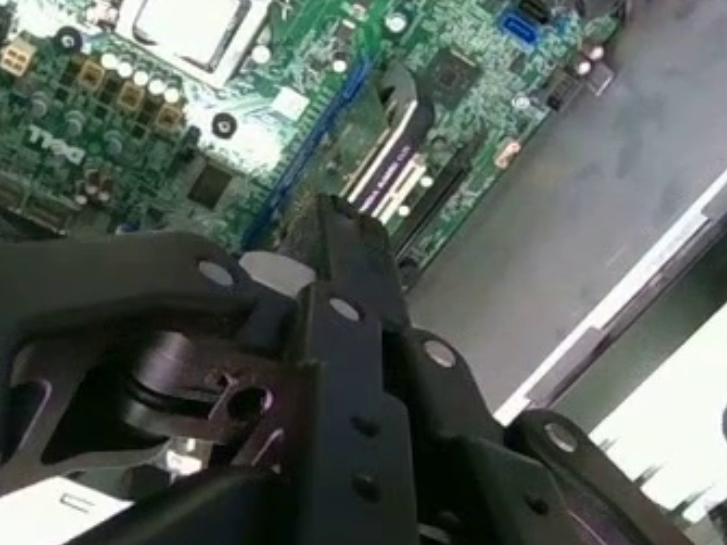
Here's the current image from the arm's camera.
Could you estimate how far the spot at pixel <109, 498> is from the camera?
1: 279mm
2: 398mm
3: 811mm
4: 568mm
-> 1: 279mm
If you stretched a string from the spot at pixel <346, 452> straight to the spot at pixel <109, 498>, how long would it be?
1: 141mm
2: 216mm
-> 2: 216mm
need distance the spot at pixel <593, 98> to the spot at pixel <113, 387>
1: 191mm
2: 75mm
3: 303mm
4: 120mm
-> 3: 303mm
